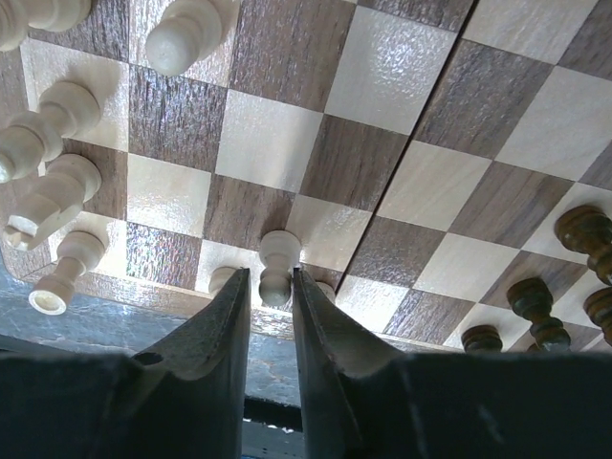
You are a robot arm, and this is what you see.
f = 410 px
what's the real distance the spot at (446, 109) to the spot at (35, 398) about 12.4cm
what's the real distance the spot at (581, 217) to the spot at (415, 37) about 8.5cm
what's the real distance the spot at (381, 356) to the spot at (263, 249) about 8.4cm
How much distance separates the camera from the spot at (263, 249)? about 15.2cm
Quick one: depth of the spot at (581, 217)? about 14.4cm
